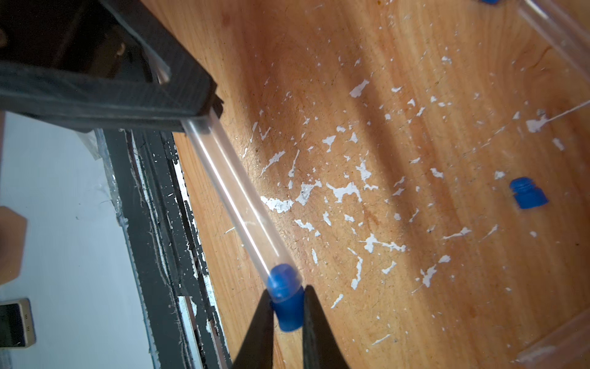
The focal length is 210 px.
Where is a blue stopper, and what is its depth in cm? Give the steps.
Location: (285, 290)
Endpoints: (272, 301), (303, 293)
Span in pixels = √((303 - 272)² + (301 - 293)²) = 32 px
True span ≈ 1.3 cm
Depth = focal length · true span / span in pixels = 210 · 1.3 / 32 = 8.5 cm
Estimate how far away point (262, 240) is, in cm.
8.6
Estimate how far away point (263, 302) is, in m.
0.083
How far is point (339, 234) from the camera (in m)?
0.213
